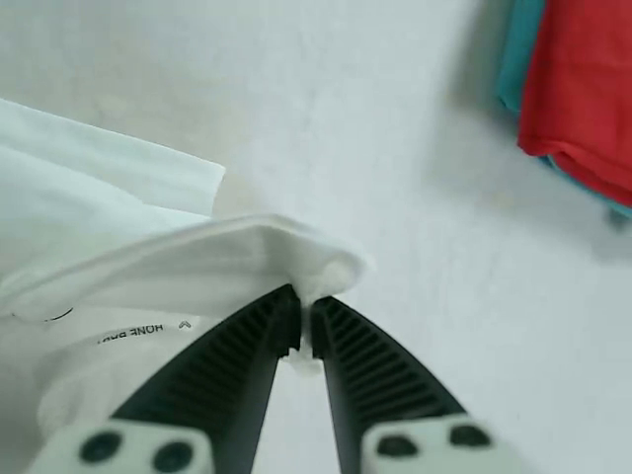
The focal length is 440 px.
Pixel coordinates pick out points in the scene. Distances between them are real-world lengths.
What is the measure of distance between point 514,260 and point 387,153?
3.41 inches

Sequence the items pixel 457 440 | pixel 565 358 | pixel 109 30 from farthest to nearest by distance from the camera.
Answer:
pixel 565 358, pixel 109 30, pixel 457 440

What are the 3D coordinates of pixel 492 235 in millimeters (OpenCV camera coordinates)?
(86, -1, 228)

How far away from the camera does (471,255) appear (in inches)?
9.00

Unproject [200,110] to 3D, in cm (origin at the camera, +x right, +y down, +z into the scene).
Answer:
(-5.8, -5.9, 20.8)

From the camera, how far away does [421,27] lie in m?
0.212

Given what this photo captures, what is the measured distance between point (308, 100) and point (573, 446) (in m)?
0.236

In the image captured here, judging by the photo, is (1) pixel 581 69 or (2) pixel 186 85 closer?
(1) pixel 581 69

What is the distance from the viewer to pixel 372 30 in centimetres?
21.1

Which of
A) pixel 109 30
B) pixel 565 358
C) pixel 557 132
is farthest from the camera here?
pixel 565 358

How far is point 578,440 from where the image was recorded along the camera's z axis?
0.811ft

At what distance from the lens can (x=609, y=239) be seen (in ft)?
0.767

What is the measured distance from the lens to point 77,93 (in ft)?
0.665

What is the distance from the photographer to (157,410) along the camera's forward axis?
84 mm

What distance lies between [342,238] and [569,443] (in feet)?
0.565

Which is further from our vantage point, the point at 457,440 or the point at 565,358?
the point at 565,358

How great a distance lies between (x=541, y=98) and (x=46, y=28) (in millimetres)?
214

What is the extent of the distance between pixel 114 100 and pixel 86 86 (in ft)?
0.044

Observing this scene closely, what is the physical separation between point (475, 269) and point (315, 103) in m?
0.116

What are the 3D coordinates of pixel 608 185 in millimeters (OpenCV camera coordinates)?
(118, -22, 186)

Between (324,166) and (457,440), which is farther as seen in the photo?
(324,166)

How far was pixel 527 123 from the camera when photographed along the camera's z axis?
17.8 centimetres

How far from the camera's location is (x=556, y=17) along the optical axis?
175 millimetres
